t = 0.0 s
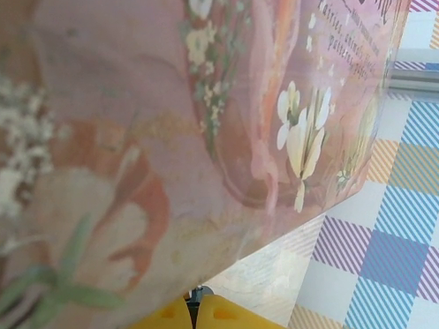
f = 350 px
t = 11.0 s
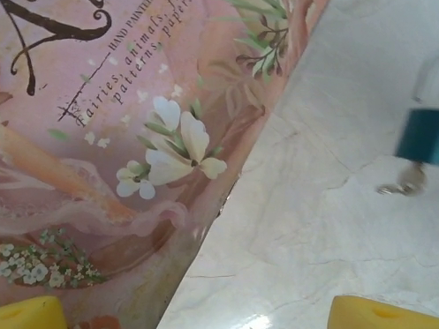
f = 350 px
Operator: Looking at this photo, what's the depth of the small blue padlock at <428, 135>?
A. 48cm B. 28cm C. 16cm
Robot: C. 16cm
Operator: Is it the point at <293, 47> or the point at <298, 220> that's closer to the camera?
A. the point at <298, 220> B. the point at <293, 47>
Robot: B. the point at <293, 47>
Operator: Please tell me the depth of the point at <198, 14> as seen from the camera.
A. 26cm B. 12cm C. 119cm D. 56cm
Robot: B. 12cm
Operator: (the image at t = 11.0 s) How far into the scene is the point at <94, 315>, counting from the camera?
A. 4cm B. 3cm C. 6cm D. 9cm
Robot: D. 9cm
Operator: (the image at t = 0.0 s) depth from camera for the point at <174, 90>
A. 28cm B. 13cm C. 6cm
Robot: C. 6cm
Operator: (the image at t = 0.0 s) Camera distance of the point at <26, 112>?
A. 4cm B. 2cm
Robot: A. 4cm
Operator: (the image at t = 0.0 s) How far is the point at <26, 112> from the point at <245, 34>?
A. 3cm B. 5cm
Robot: B. 5cm
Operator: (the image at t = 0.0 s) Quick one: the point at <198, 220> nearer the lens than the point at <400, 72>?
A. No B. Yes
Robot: B. Yes
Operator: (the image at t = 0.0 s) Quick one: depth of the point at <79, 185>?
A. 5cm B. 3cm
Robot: A. 5cm
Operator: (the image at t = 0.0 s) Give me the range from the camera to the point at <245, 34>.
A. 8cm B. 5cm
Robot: A. 8cm
